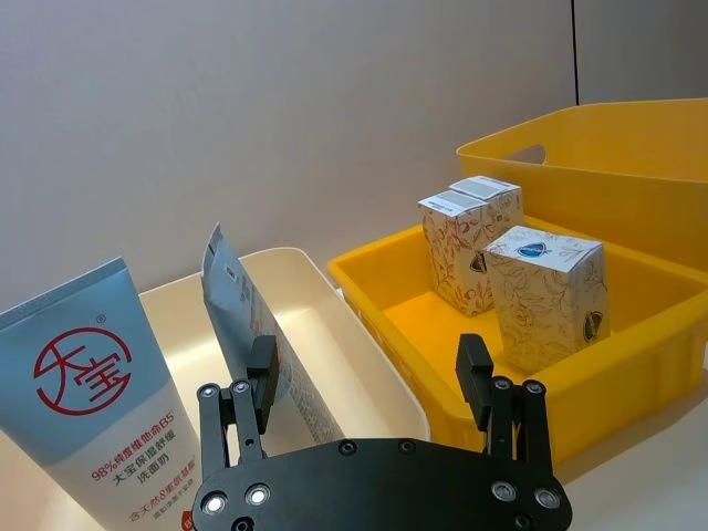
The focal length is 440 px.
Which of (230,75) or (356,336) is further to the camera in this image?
(230,75)

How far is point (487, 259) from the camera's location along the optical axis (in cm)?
28.4

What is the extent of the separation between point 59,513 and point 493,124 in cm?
56.0

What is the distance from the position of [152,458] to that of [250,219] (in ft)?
0.947

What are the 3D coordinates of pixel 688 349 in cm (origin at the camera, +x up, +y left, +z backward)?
(-4.4, -18.2, -23.4)

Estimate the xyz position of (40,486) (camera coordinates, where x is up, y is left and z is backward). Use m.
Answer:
(-0.153, 0.220, -0.303)

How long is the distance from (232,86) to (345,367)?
0.284 m

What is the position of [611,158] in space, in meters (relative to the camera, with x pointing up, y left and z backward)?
(0.130, -0.307, -0.513)

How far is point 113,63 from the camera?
37.7cm

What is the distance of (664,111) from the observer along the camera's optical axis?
0.448 meters

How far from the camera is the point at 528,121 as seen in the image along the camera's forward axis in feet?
1.792

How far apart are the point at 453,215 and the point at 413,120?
7.54 inches

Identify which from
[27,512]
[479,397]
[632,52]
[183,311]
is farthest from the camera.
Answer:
[632,52]

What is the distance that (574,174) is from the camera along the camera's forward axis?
1.079 feet

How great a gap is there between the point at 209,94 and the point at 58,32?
125mm

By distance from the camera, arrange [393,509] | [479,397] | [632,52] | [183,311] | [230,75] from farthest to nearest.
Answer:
[632,52], [183,311], [230,75], [479,397], [393,509]

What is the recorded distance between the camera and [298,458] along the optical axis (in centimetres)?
12.3

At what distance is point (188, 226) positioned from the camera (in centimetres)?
44.2

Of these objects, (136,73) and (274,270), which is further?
(274,270)

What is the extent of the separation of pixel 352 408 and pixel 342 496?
0.217 metres

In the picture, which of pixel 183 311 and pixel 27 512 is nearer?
pixel 27 512

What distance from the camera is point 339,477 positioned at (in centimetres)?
11.7

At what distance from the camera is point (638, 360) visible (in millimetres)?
212
